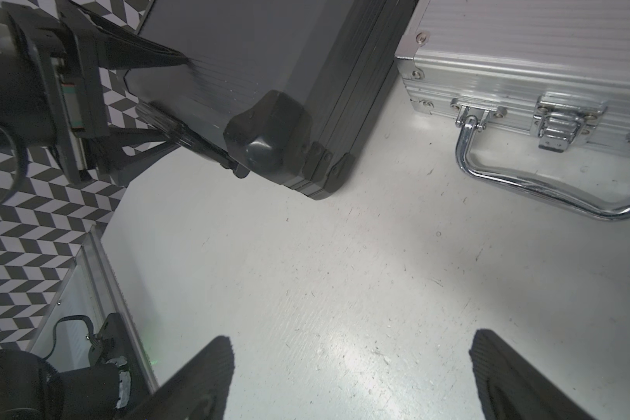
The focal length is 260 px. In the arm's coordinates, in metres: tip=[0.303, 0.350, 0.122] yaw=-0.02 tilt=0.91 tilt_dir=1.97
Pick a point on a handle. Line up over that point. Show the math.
Handle: at (563, 196)
Where the gripper would land: (402, 319)
Error right in the picture: about 0.104 m
Error up in the picture: about 0.070 m
Picture right, in the arm's axes = (cos(yaw), sin(yaw)) = (cos(-0.02), sin(-0.02)) = (1.000, -0.020)
Picture up, in the arm's axes = (-sin(yaw), cos(yaw)) = (0.020, 1.000)
Move = error right * picture right + error up * picture up = 0.104 * (1.000, -0.020) + 0.070 * (0.020, 1.000) = (0.105, 0.068) m
New position = tip + move = (0.303, 0.350) + (0.105, 0.068) = (0.408, 0.418) m
Distance to move = sqrt(0.105^2 + 0.068^2) = 0.125 m
Lined up to begin with (within 0.02 m)? 0.125 >= 0.02, so no
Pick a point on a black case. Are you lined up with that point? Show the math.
Black case: at (286, 28)
Where the gripper would land: (402, 319)
Error right in the picture: about -0.043 m
Error up in the picture: about 0.178 m
Picture right, in the arm's axes = (cos(yaw), sin(yaw)) = (cos(-0.02), sin(-0.02)) = (1.000, -0.020)
Picture up, in the arm's axes = (-sin(yaw), cos(yaw)) = (0.020, 1.000)
Move = error right * picture right + error up * picture up = -0.043 * (1.000, -0.020) + 0.178 * (0.020, 1.000) = (-0.039, 0.179) m
New position = tip + move = (0.303, 0.350) + (-0.039, 0.179) = (0.264, 0.529) m
Distance to move = sqrt((-0.039)^2 + 0.179^2) = 0.183 m
Lined up (within 0.02 m)? 0.183 >= 0.02, so no
